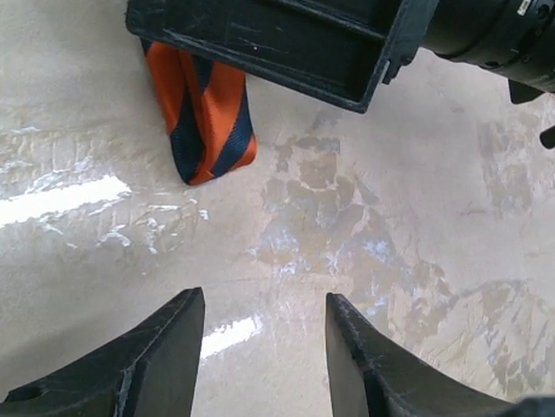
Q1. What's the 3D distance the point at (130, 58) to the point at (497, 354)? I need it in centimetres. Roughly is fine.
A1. 33cm

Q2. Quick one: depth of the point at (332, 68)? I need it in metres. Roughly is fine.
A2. 0.16m

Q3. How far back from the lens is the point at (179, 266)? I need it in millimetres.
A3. 215mm

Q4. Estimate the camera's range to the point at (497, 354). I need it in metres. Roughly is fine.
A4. 0.35m

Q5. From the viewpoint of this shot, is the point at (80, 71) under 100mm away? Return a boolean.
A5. False

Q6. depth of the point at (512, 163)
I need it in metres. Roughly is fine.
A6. 0.40m

